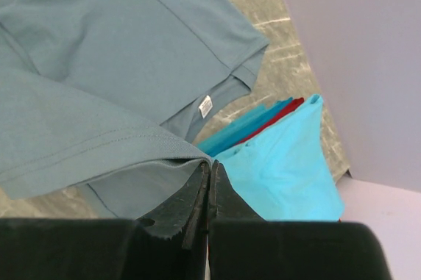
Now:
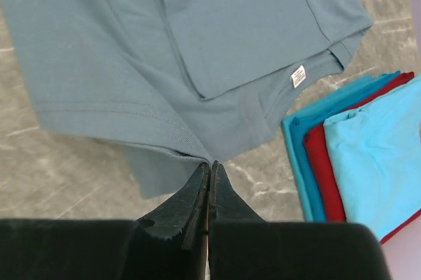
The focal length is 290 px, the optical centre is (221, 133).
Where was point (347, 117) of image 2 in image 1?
[234, 153]
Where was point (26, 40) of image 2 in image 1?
out of view
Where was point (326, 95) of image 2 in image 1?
[219, 129]
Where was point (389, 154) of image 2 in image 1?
[286, 183]
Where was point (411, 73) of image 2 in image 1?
[301, 99]
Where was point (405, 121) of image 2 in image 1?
[299, 147]
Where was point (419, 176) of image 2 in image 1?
[328, 197]
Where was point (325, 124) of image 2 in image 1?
hidden
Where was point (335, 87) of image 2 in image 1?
[229, 120]
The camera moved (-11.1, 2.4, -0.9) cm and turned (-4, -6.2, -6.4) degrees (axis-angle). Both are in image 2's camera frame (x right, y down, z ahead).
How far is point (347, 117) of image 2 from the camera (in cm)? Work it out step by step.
In image 1: (234, 153)
Lens distortion: small
Without the rotation = (234, 153) rotated by (4, 6.2, 6.4) degrees = (264, 136)
Shift in x = 264 − 347 = -83 px
Pixels from centre = 264 − 221 = 43 px
Depth = (focal length × move right − pixels from centre × move ahead) ÷ shift = (290 × (-11.1) − 43 × (-0.9)) ÷ (-83) = (-3219 − (-38.7)) ÷ (-83) = -3180.3 ÷ (-83) = 38.3 cm
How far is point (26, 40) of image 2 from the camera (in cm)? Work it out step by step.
In image 1: out of view, so can't triangulate
Depth by eye ≈ 24.3 cm
